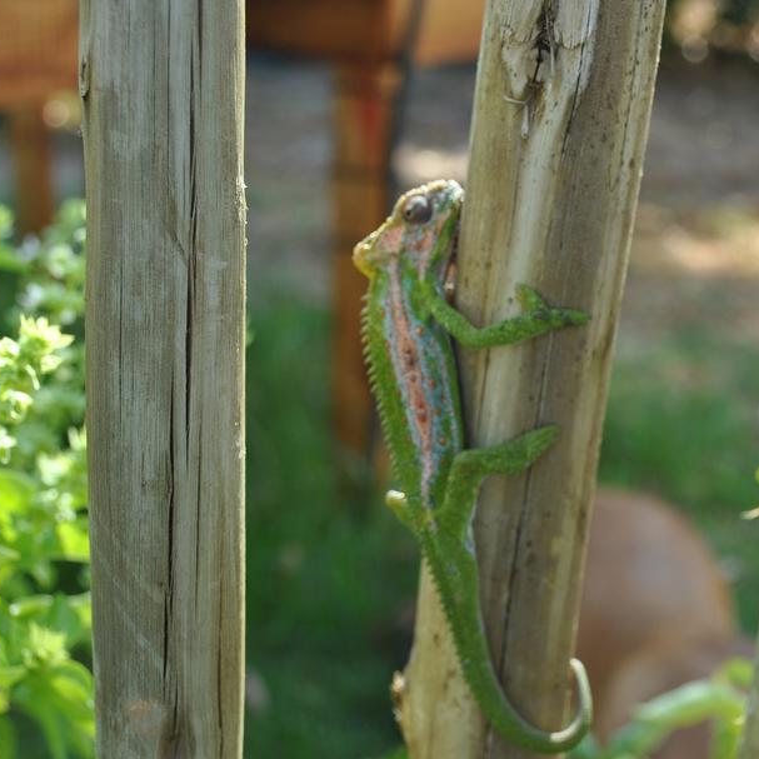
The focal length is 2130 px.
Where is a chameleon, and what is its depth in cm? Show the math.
Location: (438, 427)
Edge pixels: (404, 196), (512, 742)
Size in pixels = sqrt((512 - 404)**2 + (742 - 196)**2) = 557 px
Real size ~ 10.5 cm
Depth = focal length * real size / size in pixels = 2130 * 10.5 / 557 = 40.2 cm
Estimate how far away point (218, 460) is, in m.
0.368
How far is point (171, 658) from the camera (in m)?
0.374
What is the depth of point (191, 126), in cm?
35.0
